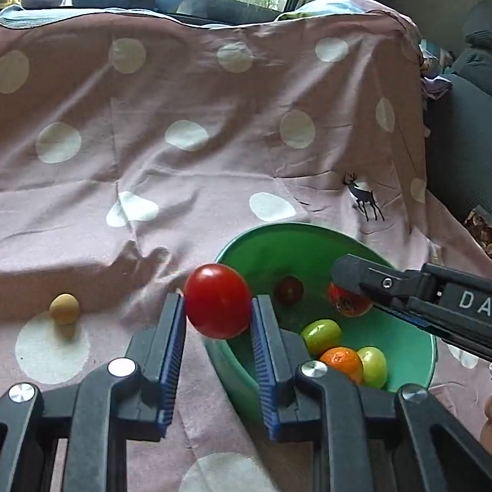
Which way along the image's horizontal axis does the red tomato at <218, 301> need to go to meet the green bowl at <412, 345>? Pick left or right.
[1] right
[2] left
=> [1]
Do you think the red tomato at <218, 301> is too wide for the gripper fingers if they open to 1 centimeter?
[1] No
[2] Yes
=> [2]
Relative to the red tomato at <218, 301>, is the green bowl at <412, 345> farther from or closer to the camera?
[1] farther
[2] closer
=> [1]
